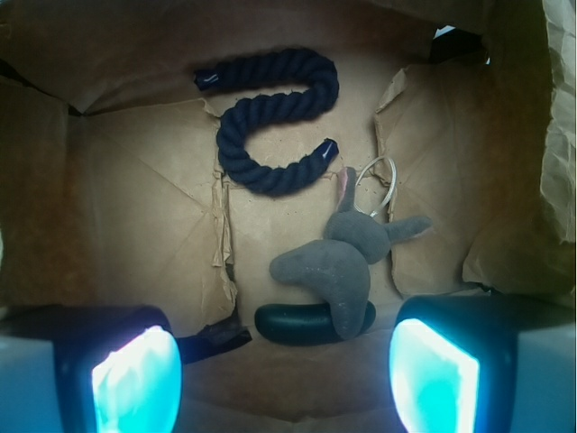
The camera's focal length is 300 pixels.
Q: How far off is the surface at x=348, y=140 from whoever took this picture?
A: 19.7 centimeters
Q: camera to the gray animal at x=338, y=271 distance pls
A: 15.5 centimeters
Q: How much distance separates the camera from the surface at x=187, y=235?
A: 19.4 centimeters
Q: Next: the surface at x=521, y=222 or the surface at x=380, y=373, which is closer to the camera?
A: the surface at x=521, y=222
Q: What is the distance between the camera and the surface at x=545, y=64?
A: 9.1 centimeters
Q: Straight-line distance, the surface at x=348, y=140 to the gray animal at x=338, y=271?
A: 9.2 centimeters
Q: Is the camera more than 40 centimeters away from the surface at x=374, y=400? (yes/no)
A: no
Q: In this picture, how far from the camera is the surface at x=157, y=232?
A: 19.4 centimeters
